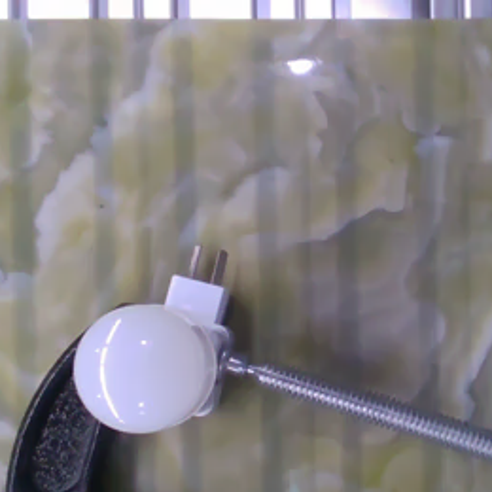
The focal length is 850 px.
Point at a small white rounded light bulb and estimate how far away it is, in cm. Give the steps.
Pixel: (146, 366)
Edges: (74, 369), (218, 369)
Size in pixels = 218 - 74 = 144 px
True size ~ 5.4 cm
Distance from the camera = focal length * true size / size in pixels = 850 * 5.4 / 144 = 31.9 cm
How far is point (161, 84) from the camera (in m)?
0.42
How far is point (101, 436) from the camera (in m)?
0.41
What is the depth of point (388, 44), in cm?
42.7
